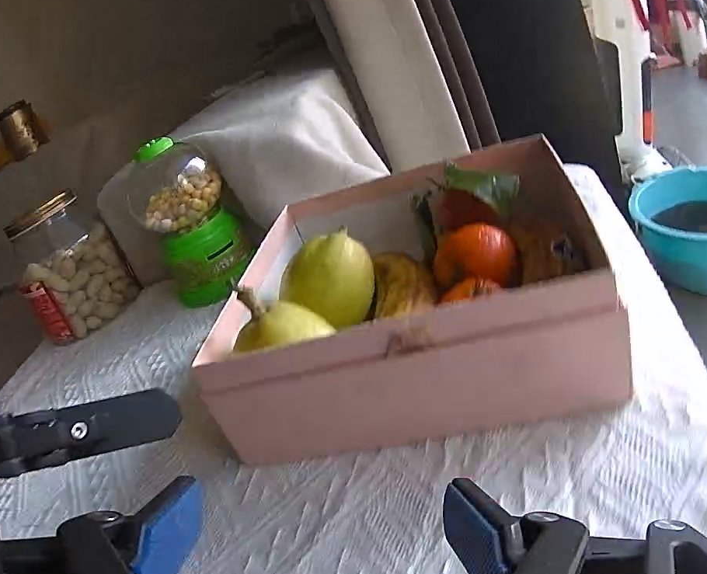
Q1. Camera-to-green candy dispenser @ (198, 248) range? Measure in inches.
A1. 19.5

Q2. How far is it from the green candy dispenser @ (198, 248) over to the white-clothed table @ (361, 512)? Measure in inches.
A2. 12.4

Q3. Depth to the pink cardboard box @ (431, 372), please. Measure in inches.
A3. 9.7

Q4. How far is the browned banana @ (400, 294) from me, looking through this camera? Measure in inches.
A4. 13.2

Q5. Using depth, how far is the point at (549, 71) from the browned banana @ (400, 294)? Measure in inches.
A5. 31.9

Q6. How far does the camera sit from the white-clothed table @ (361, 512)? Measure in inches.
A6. 9.7

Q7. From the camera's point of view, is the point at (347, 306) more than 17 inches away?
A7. Nope

